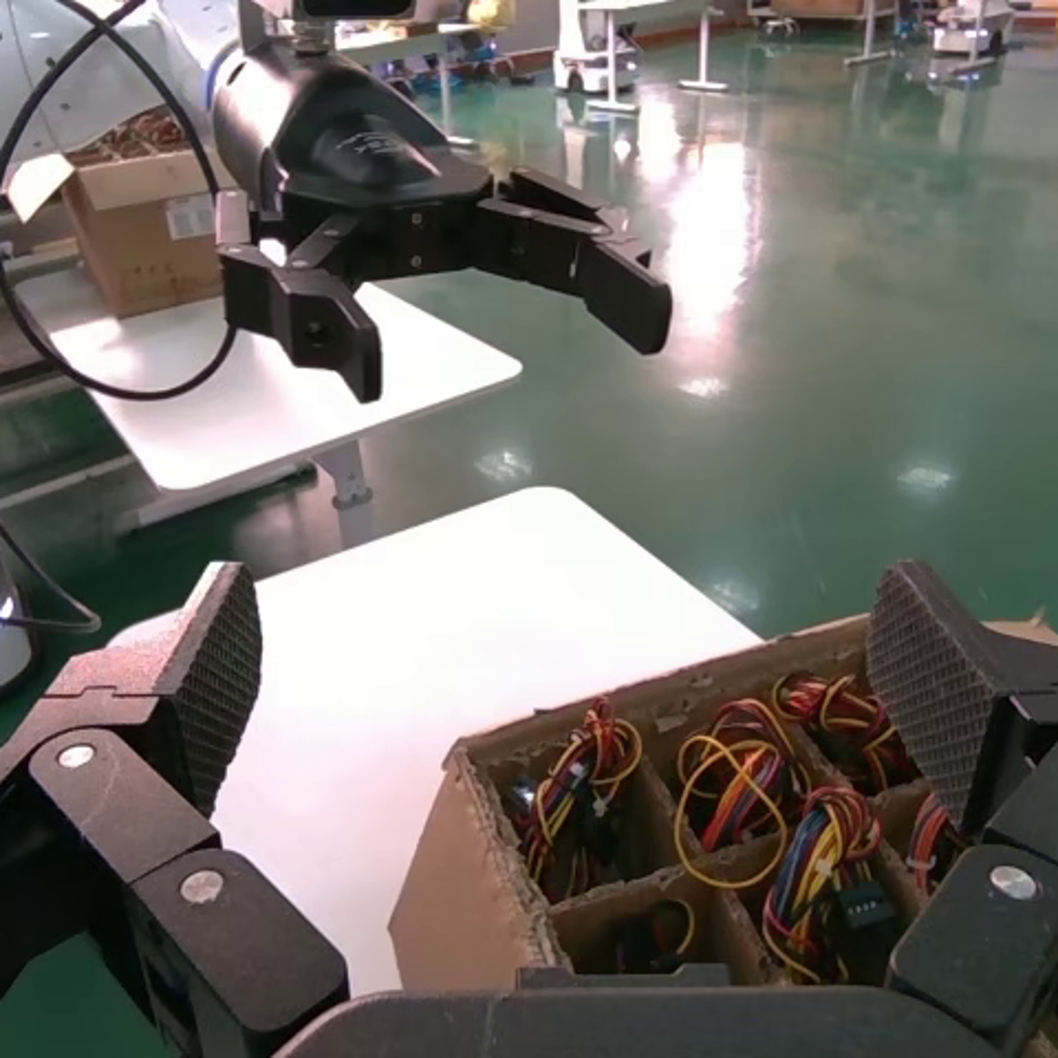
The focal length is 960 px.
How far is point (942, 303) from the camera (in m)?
3.066
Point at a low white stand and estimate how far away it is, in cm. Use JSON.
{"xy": [501, 611], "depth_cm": 99.3}
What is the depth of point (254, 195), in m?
0.385
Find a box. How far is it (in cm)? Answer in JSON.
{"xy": [137, 199], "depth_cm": 172.1}
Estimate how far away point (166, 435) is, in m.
1.389
